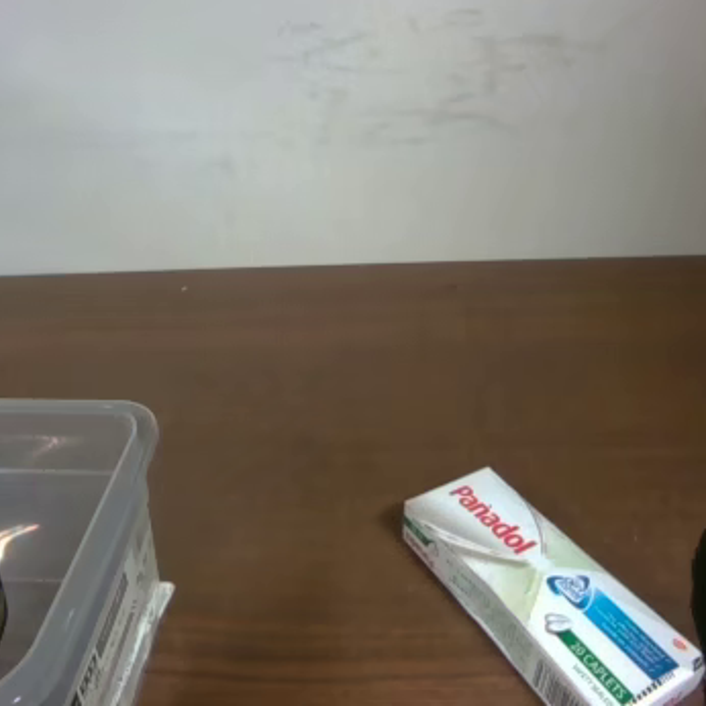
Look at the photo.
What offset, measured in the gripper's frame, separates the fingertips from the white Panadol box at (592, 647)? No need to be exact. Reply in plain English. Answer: About 97mm right, 129mm down and 98mm forward.
